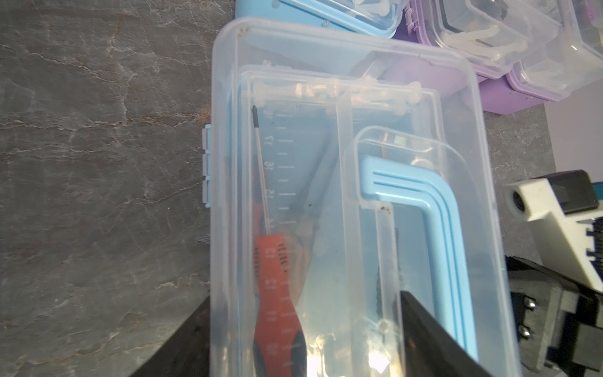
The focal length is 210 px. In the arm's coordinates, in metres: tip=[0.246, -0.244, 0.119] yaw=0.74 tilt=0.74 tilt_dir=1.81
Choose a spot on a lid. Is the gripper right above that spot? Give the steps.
Lid: at (495, 32)
Going straight down, the gripper lands at: (255, 263)
Error right in the image ≈ 0.230 m
Error up in the image ≈ 0.223 m
Image right, in the arm's axes = (cos(yaw), sin(yaw)) = (cos(0.74), sin(0.74)) = (0.738, 0.674)
Image up, in the arm's axes = (-sin(yaw), cos(yaw)) = (-0.674, 0.738)
Move = error right × image right + error up × image up = 0.230 × (0.738, 0.674) + 0.223 × (-0.674, 0.738) = (0.019, 0.320) m
Goal = tip + move = (0.246, -0.244) + (0.019, 0.320) = (0.265, 0.076) m
Length of the move = √(0.019² + 0.320²) = 0.321 m
Lined up (within 0.02 m)? 0.321 ≥ 0.02, so no
